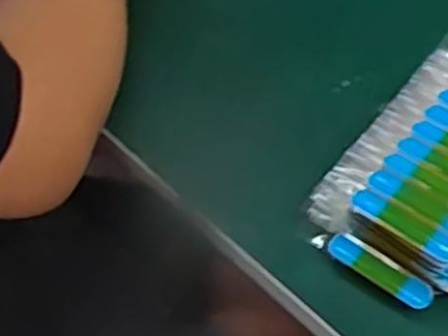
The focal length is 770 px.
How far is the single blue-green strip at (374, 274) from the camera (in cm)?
42.3
